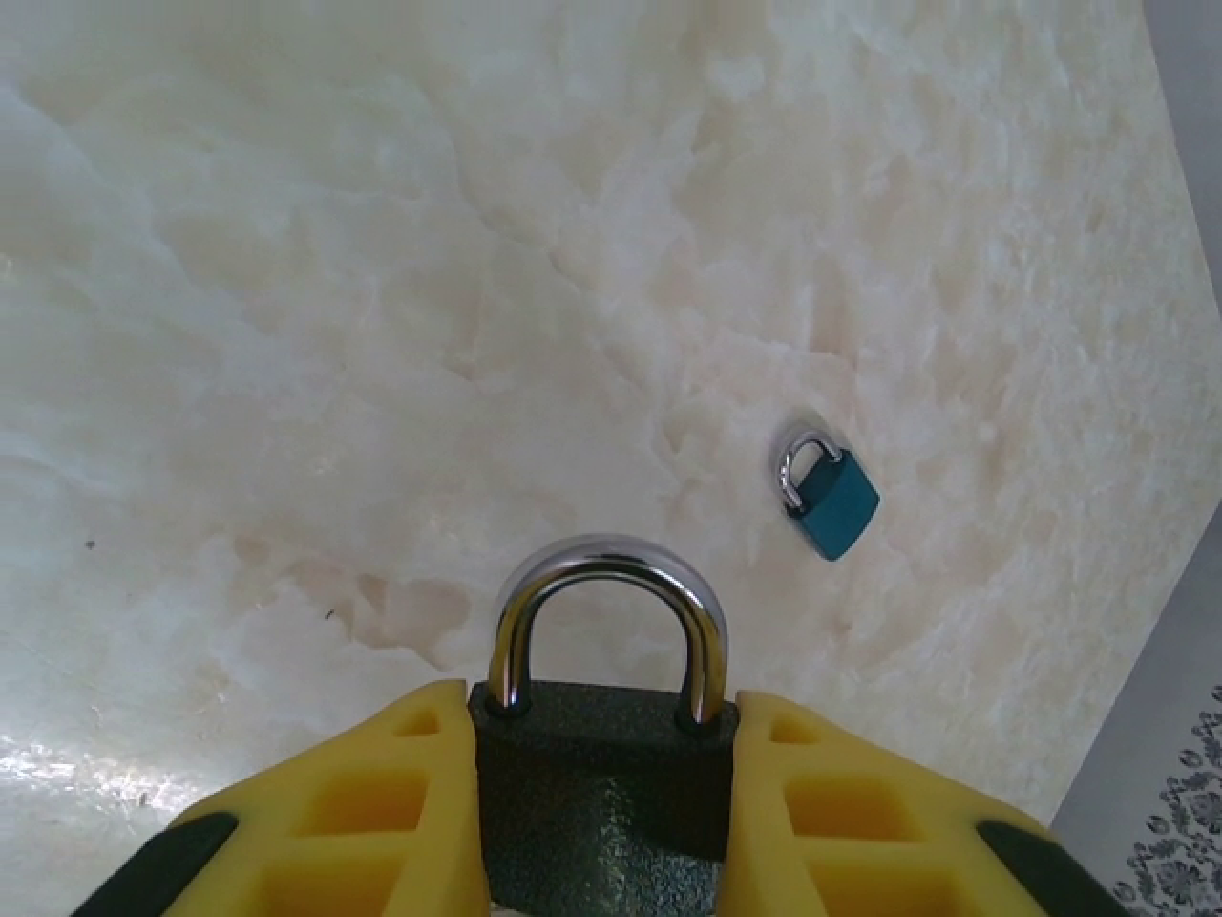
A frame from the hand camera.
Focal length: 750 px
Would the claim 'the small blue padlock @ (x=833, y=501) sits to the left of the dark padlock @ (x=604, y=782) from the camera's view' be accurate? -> no
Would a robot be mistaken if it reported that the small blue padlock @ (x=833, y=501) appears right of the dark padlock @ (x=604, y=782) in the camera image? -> no
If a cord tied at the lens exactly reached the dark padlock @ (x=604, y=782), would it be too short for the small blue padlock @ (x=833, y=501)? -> yes
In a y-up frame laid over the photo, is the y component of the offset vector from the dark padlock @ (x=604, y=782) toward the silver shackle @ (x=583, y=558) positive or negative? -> positive
